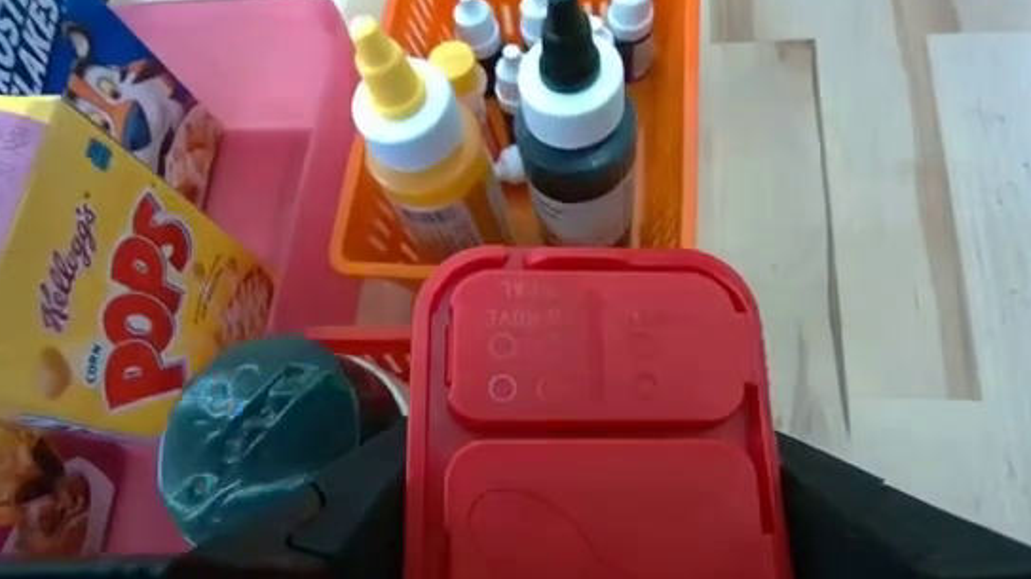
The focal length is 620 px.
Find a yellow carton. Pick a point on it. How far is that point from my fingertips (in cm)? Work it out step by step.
Where the fingertips would meet: at (579, 431), depth ≈ 11.0 cm
Yellow carton: at (90, 287), depth ≈ 15.5 cm
Ahead = object depth - fingertip depth = 15.5 - 11.0 = 4.5 cm
Right of the fingertips ≈ -12.0 cm
Down from the fingertips ≈ -2.8 cm
Total distance = √(ahead² + right² + down²) = √(4.5² + (-12.0)² + (-2.8)²) = 13.1 cm
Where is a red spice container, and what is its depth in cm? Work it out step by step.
Pixel: (595, 431)
Opposite edges: (409, 452), (777, 452)
Size in the image = 777 - 409 = 368 px
Actual size ≈ 4.7 cm
Depth = focal length × actual size / size in the image = 620 × 4.7 / 368 = 7.9 cm
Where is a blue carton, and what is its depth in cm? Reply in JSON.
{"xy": [23, 21], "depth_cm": 19.2}
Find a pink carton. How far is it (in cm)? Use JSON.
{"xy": [4, 488], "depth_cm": 19.3}
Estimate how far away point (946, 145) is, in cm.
23.9
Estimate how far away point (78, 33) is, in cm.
21.2
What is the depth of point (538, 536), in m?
0.072
